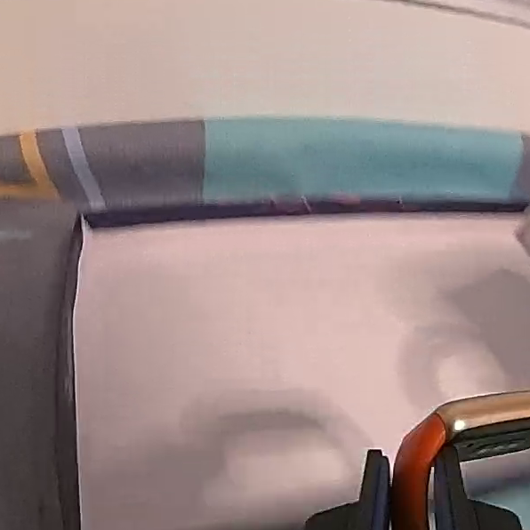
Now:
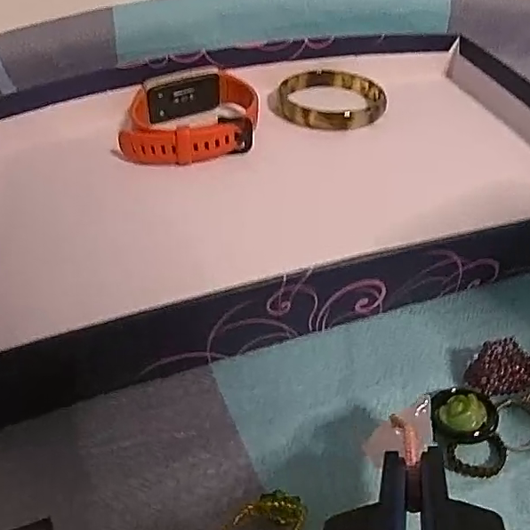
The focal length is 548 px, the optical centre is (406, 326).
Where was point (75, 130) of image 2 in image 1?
[168, 256]
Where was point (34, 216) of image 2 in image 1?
[137, 365]
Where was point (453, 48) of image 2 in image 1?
[527, 213]
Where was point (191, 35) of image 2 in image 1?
[279, 162]
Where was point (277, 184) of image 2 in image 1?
[370, 366]
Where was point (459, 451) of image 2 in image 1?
out of view
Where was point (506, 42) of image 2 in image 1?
out of view
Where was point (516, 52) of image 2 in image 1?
out of view
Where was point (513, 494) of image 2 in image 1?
out of view
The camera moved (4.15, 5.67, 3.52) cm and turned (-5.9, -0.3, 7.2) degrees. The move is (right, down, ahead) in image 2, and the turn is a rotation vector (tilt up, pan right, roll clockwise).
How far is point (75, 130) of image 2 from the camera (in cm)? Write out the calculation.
Match in image 1: (168, 256)
Lens distortion: too large to triangulate
Depth ≈ 23.8 cm
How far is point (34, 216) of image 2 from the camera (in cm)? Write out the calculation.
Match in image 1: (137, 365)
Lens distortion: too large to triangulate
Depth ≈ 19.3 cm
